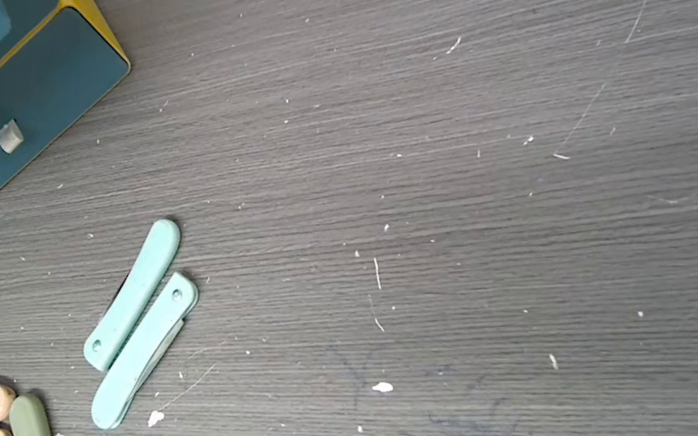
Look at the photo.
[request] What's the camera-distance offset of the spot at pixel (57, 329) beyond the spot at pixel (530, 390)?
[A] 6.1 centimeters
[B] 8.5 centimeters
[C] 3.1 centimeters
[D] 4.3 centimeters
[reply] [B] 8.5 centimeters
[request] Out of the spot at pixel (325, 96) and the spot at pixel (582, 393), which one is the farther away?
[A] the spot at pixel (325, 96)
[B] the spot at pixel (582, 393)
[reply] [A] the spot at pixel (325, 96)
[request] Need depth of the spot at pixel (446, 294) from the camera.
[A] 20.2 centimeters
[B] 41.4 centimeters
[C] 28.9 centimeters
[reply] [C] 28.9 centimeters
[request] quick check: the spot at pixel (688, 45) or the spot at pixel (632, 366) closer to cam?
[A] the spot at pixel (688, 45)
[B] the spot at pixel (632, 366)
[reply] [B] the spot at pixel (632, 366)
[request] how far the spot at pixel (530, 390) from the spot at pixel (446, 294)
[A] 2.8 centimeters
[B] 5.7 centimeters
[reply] [B] 5.7 centimeters
